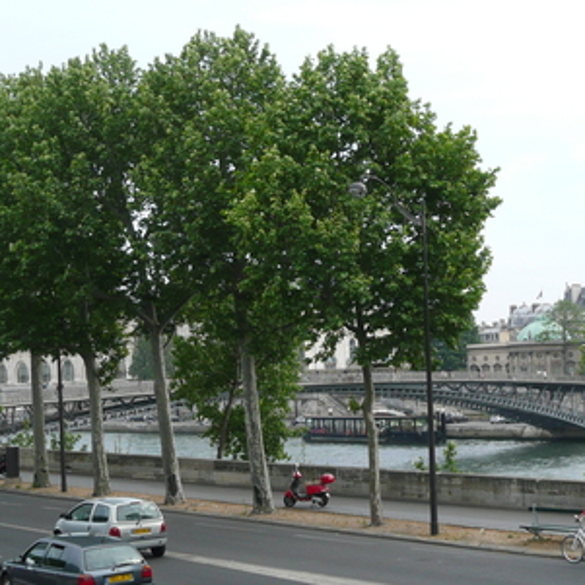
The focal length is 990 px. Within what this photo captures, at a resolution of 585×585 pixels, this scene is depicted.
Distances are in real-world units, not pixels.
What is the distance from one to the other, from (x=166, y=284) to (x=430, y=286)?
11.2m

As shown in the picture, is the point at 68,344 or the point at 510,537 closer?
the point at 510,537

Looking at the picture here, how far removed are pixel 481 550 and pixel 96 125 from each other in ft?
63.8

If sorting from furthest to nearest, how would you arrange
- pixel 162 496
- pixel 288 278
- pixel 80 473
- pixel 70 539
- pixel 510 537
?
pixel 80 473 > pixel 162 496 > pixel 288 278 > pixel 510 537 > pixel 70 539

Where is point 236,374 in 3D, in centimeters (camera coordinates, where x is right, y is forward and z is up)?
(-255, 4436, -369)

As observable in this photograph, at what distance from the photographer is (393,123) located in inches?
1043

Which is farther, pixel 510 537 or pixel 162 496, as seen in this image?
pixel 162 496

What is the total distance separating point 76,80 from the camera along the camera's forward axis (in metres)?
33.8

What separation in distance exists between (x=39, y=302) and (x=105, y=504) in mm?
15556

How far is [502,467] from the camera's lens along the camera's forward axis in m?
68.4

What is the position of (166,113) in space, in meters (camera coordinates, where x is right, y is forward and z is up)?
(-4.01, 31.57, 5.66)

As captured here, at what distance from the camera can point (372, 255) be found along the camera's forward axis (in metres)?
27.2

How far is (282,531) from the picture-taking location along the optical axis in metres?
27.1

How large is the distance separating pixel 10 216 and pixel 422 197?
1460 cm

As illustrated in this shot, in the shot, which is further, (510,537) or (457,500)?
(457,500)

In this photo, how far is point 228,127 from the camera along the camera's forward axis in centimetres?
3043

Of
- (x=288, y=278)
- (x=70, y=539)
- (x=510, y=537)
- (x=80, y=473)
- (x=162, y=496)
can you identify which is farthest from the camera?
(x=80, y=473)

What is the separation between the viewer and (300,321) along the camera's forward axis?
28775 mm

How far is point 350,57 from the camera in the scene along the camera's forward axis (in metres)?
28.0

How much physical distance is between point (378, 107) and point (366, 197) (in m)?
2.49

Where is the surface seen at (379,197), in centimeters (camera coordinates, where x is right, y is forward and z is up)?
(238, 2697, 258)

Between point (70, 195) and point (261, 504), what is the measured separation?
39.4 feet

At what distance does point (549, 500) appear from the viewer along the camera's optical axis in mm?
27488
